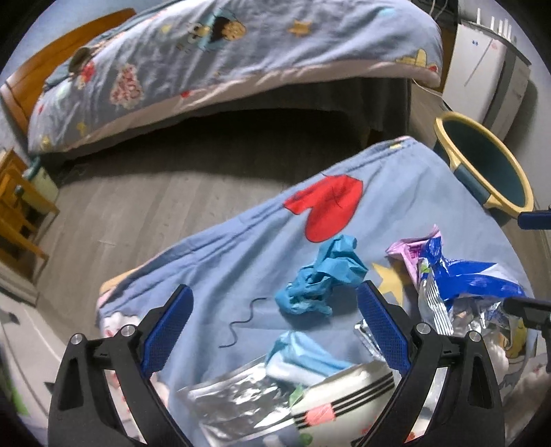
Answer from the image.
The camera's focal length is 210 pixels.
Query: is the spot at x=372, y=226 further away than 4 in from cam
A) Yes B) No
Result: A) Yes
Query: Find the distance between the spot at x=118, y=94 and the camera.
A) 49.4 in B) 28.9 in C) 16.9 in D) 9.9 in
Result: C) 16.9 in
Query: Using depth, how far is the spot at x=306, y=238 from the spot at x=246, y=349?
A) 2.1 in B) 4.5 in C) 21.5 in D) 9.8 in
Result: B) 4.5 in
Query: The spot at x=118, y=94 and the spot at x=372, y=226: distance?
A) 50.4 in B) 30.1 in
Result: B) 30.1 in
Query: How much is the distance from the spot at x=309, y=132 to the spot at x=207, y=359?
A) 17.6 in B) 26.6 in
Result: B) 26.6 in
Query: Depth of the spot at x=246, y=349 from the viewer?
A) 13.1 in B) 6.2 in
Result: B) 6.2 in
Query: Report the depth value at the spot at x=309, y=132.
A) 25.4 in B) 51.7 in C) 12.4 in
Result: A) 25.4 in
